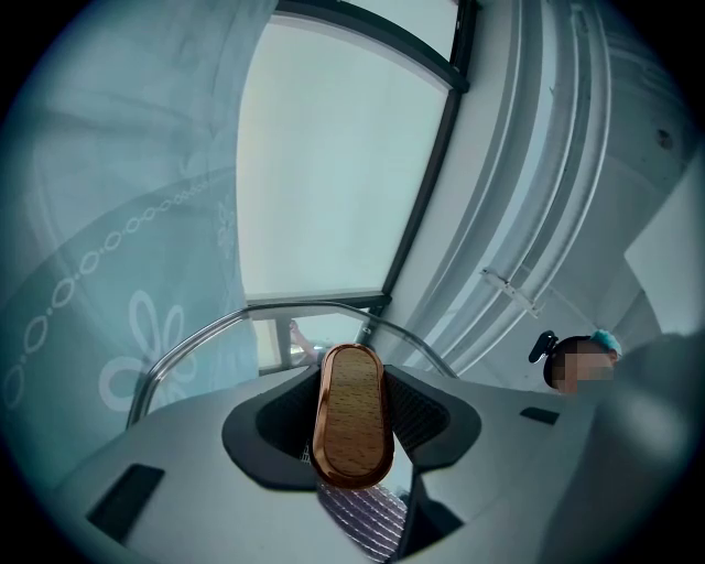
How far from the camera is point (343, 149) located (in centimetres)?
71.8

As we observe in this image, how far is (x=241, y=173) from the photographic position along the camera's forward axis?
1.988ft

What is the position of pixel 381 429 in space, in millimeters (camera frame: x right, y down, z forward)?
(14, 72, 65)

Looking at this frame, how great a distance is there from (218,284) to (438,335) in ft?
4.790

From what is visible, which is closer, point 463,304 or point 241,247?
point 241,247

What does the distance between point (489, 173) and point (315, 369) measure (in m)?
1.245

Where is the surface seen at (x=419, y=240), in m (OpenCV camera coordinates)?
(0.480, -0.311, 1.156)

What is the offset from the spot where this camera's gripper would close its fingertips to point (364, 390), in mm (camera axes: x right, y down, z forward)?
(-2, 7, -27)

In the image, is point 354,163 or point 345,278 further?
point 345,278

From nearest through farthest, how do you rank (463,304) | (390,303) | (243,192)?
(243,192) → (463,304) → (390,303)

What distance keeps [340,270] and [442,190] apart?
88.4 cm

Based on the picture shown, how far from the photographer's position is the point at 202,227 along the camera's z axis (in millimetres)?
219

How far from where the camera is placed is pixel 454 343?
1.136 meters

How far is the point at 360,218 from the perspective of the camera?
39.54 inches

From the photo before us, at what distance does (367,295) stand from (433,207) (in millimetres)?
842

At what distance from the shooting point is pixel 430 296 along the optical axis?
121.5 centimetres

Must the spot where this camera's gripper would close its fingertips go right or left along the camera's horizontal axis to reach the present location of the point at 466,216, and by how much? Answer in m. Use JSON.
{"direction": "right", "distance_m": 0.668}

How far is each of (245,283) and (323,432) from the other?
3.638ft

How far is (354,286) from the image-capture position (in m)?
1.327

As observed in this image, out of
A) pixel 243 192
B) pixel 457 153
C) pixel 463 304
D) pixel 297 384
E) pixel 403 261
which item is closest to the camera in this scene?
pixel 297 384

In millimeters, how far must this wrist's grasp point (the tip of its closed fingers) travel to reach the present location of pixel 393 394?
34

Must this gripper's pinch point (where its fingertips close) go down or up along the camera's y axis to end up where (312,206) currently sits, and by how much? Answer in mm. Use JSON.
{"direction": "up", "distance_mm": 470}

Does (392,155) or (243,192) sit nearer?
(243,192)

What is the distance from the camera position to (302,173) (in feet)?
2.369

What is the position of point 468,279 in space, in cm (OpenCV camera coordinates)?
(80.9, -2.6, 103.6)

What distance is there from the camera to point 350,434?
0.204 feet

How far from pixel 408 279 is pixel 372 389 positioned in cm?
126.0
